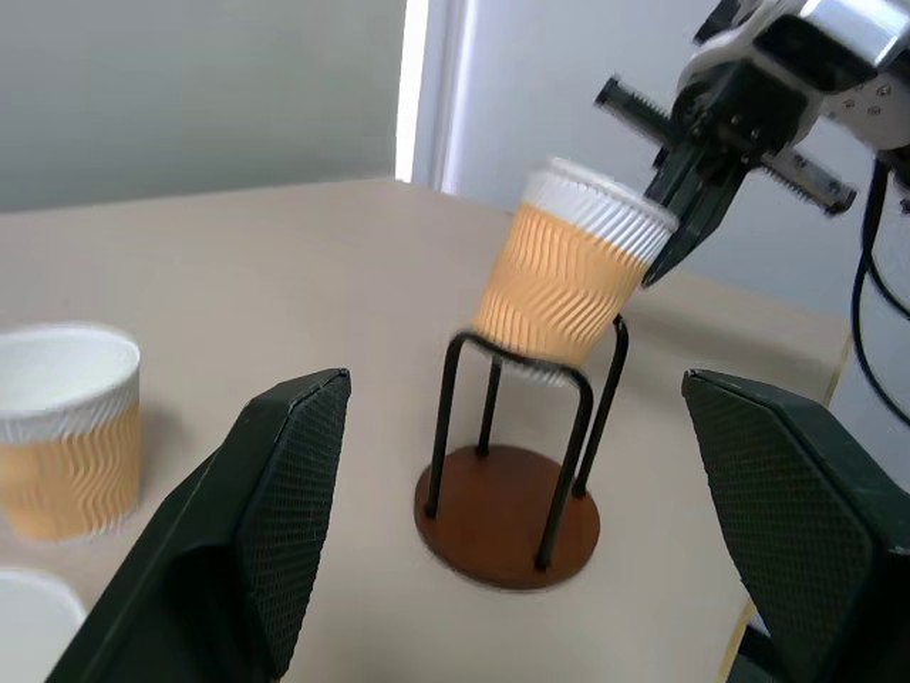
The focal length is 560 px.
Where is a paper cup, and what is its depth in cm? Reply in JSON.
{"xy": [87, 497], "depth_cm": 22.7}
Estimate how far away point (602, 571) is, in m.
0.262
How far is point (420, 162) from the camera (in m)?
1.043
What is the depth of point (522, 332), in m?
0.235
